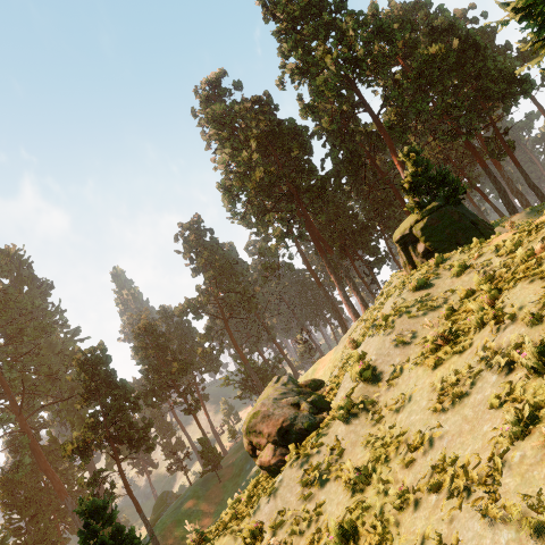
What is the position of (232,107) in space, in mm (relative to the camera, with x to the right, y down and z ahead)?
(-5460, -23235, 52845)

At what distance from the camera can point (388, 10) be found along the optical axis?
38.8m

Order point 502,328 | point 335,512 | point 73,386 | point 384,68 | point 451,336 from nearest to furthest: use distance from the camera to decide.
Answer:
point 502,328 < point 335,512 < point 451,336 < point 384,68 < point 73,386

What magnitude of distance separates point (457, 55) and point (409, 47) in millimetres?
5109

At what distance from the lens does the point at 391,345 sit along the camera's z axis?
1084 cm

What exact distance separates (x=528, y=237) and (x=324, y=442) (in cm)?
825

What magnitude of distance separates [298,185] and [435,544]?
42949 millimetres

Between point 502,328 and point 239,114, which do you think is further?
point 239,114

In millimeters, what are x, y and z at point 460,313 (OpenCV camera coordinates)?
(5273, 1165, 9781)

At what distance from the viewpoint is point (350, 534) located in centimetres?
664

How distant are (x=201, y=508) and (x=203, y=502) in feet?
2.59

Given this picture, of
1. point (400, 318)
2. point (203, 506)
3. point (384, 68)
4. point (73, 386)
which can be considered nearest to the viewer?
point (400, 318)

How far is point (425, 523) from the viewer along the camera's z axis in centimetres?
547

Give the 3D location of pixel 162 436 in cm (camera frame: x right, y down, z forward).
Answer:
(-2087, 3175, 7032)

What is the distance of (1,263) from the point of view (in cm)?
7509

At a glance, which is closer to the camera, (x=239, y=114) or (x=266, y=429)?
(x=266, y=429)

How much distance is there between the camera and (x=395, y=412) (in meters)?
8.59

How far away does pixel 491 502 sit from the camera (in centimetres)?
411

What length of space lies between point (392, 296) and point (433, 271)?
5.94ft

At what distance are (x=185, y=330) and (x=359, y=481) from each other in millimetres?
63762

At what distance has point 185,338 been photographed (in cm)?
6950

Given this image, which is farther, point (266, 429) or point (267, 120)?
point (267, 120)

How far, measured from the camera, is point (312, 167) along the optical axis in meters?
43.4
